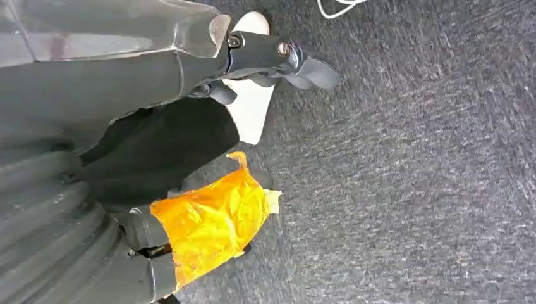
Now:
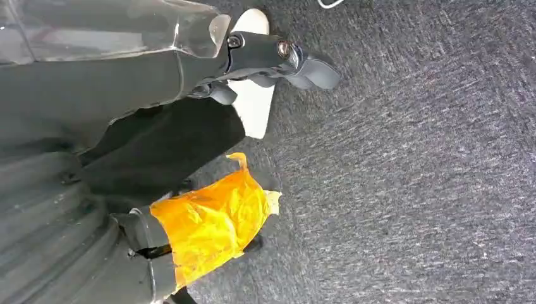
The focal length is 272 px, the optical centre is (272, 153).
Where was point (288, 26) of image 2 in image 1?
[288, 32]
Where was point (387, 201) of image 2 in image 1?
[376, 216]
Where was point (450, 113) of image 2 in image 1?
[443, 135]
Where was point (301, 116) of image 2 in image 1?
[296, 124]
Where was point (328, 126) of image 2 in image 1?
[323, 137]
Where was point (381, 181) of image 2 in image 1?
[372, 195]
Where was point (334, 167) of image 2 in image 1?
[326, 178]
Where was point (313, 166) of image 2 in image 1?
[306, 176]
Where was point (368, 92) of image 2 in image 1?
[365, 106]
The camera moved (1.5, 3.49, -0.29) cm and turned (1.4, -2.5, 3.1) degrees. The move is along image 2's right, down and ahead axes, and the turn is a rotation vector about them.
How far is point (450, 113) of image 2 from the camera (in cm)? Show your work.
Match in image 1: (443, 135)
Lens distortion: small
Corrected for the turn = (443, 135) rotated by (-1.4, 2.5, -3.1) degrees = (459, 131)
Parallax in y = 131 - 113 = 18 px
Pixels from centre = 131 - 153 = -22 px
Depth = (focal length * move down - pixels from centre * move ahead) / parallax = (272 * 3.49 - (-22) * (-0.29)) / 18 = (949.28 - 6.38) / 18 = 942.9 / 18 = 52.4 cm
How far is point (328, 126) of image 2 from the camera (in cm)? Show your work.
Match in image 1: (323, 137)
Lens distortion: small
Corrected for the turn = (323, 137) rotated by (-1.4, 2.5, -3.1) degrees = (335, 140)
Parallax in y = 140 - 126 = 14 px
Pixels from centre = 140 - 153 = -13 px
Depth = (focal length * move down - pixels from centre * move ahead) / parallax = (272 * 3.49 - (-13) * (-0.29)) / 14 = (949.28 - 3.77) / 14 = 945.51 / 14 = 67.5 cm
